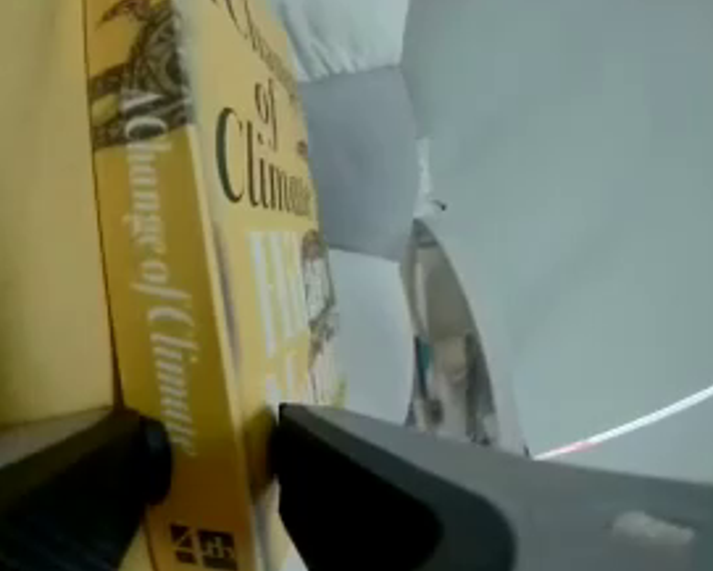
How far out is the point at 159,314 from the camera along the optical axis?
3.42 inches

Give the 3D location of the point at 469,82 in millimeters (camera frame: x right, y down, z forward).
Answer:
(373, -595, 1152)

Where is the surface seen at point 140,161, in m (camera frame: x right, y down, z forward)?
(-0.050, -0.029, 0.082)

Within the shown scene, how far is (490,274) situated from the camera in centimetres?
126.3

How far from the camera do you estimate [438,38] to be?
1114 millimetres

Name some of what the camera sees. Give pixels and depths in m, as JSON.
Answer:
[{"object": "book", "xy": [172, 285], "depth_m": 0.086}]

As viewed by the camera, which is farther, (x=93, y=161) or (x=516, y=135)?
(x=516, y=135)

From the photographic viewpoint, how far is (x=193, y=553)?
3.75 inches

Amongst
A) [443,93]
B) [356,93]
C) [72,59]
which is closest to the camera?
[72,59]

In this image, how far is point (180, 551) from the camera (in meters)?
0.096

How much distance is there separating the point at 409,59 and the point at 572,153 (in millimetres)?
599

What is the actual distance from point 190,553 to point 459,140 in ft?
4.080

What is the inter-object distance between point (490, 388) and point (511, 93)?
1052 mm

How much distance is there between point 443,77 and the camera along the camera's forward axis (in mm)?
1138

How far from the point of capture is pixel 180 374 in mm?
89

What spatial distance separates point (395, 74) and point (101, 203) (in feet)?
1.658

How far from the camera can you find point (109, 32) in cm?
7.6

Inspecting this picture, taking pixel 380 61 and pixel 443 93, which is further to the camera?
pixel 443 93
